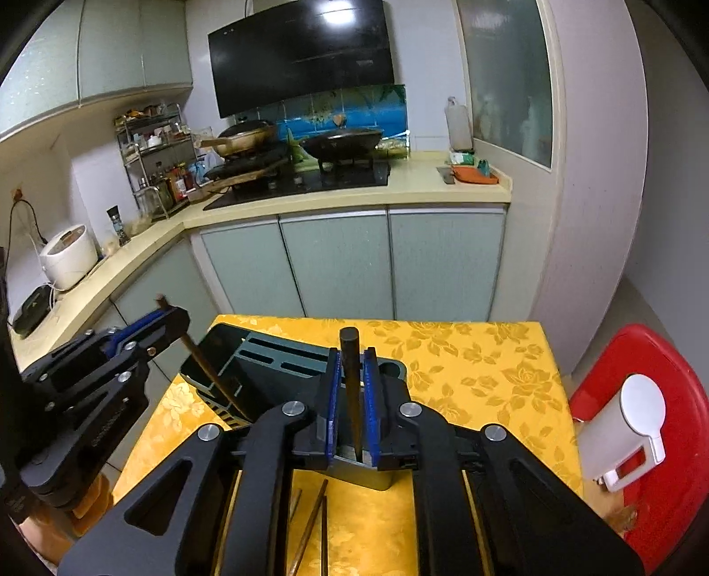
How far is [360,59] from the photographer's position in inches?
32.72

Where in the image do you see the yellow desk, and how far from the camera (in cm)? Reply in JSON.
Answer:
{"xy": [465, 355], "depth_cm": 39.6}

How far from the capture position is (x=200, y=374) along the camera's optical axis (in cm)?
23.6

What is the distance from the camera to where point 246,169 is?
918mm

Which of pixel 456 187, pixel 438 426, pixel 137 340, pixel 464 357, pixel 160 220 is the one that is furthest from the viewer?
pixel 160 220

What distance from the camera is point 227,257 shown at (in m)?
1.006

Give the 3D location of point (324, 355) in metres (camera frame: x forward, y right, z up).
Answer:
(0.224, -0.023, -0.054)

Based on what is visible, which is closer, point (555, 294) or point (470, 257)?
point (555, 294)

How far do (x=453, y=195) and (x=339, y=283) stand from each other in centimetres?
50.4

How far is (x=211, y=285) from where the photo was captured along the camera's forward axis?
3.672ft

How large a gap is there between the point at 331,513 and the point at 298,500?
0.139 ft

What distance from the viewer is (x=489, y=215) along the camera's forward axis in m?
0.755

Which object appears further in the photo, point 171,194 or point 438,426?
point 171,194

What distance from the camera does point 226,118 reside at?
114.5 cm

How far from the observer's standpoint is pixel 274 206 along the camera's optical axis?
2.785ft

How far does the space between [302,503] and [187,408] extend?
25.5 centimetres

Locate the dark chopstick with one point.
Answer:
[351, 381]

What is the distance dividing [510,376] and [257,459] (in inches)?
15.92

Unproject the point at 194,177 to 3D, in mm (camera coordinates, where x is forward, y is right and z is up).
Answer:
(1178, -832, 595)
